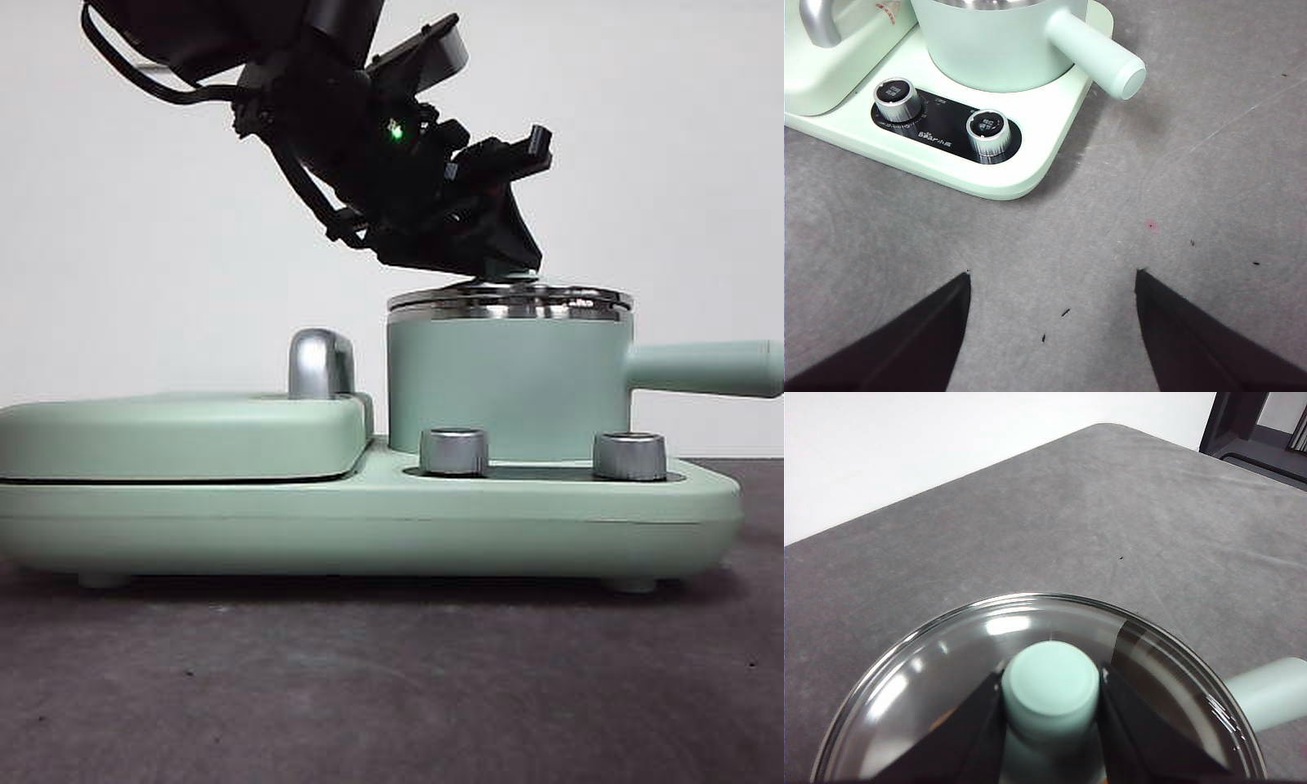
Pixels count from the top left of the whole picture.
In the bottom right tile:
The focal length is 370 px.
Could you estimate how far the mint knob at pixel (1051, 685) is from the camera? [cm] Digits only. 9.9
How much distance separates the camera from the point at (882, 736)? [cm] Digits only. 14.5
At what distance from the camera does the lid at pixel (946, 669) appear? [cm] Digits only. 16.5
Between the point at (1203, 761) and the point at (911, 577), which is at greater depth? point at (911, 577)
